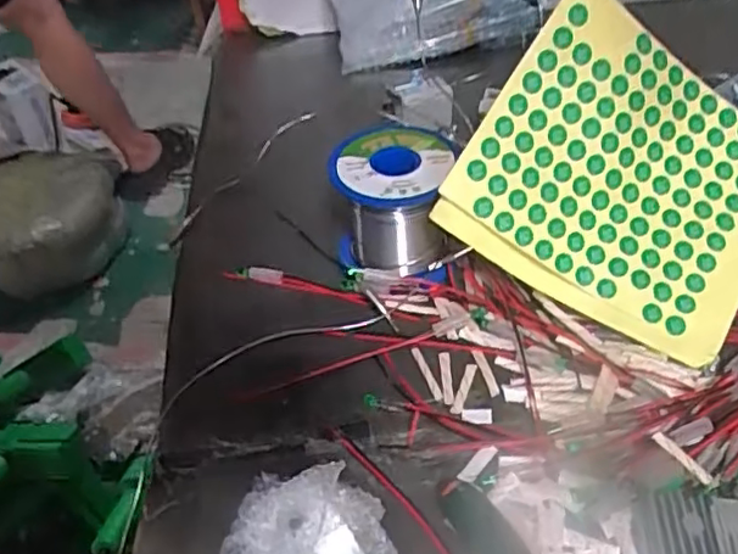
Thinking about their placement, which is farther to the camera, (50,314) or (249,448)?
(50,314)

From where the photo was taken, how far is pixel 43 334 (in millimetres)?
1444

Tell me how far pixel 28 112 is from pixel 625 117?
2.155m

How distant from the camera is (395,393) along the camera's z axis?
1.101 ft

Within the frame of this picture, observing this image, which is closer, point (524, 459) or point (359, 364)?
point (524, 459)

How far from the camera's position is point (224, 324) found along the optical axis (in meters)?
0.361

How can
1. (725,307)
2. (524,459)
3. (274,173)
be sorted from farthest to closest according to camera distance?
(274,173) > (725,307) > (524,459)

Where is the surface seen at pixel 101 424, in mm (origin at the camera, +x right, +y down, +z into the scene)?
(-364, 201, 975)

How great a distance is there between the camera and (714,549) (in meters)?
0.254

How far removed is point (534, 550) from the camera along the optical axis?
0.272m

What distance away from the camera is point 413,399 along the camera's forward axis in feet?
1.090

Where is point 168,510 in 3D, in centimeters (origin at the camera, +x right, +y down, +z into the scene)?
(-8.4, 9.8, 29.7)

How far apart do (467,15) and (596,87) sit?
252 mm

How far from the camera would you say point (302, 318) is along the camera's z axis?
0.365 metres

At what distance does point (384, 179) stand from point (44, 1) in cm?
154.9

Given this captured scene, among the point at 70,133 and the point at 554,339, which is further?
the point at 70,133

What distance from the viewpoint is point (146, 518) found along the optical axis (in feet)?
0.973

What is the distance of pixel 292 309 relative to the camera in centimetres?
37.2

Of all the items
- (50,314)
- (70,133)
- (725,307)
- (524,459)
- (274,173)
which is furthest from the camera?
(70,133)

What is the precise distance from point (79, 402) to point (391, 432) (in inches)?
31.70

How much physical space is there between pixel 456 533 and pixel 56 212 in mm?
1608

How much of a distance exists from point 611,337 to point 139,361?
1109 mm

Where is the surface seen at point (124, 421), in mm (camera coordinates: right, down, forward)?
(-334, 199, 979)
